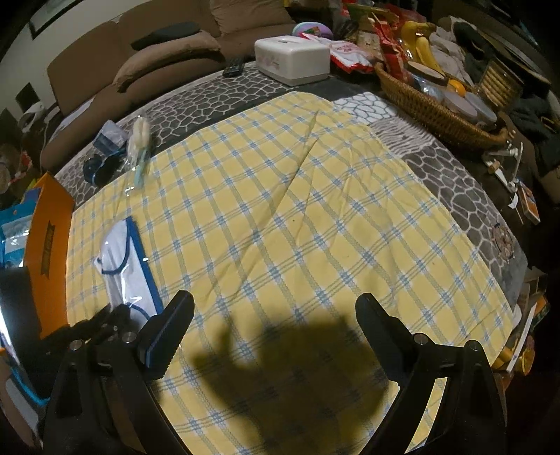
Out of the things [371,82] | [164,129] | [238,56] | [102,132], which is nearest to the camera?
[102,132]

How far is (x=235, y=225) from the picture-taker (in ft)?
0.76

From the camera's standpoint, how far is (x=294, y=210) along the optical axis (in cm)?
23.2

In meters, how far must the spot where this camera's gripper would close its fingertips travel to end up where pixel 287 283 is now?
0.07

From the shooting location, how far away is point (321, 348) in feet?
0.54

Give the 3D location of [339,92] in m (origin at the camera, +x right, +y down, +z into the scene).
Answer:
(0.135, -0.292, 0.367)

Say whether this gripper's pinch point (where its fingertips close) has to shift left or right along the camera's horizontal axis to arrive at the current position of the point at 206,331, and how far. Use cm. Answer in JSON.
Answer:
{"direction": "left", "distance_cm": 6.4}

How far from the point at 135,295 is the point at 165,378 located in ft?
0.32

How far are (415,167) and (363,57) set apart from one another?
357mm

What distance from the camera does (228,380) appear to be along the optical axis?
15.5 centimetres

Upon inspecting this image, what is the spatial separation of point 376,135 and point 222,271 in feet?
0.96

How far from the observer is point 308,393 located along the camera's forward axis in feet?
0.48

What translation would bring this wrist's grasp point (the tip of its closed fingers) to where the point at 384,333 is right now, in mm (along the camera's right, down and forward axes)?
(45, 6, -54)

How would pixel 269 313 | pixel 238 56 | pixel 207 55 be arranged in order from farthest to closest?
pixel 238 56
pixel 207 55
pixel 269 313

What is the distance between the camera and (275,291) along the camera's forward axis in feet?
0.63

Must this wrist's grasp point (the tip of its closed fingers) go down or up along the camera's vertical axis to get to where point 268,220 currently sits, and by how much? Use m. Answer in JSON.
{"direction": "up", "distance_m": 0.050}

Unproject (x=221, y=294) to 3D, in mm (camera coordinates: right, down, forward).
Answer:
(-50, 58, 194)

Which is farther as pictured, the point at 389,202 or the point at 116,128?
the point at 116,128

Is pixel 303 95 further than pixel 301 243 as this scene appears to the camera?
Yes

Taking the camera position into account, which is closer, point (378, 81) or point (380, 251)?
point (380, 251)

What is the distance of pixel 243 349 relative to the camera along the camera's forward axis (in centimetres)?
16.9

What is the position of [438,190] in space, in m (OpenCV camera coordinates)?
(0.229, -0.059, 0.233)

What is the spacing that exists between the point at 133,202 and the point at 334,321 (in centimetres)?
30.1

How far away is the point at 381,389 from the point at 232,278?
17.8 cm

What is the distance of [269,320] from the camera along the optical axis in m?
0.18

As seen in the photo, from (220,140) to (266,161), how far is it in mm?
94

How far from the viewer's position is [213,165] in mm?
280
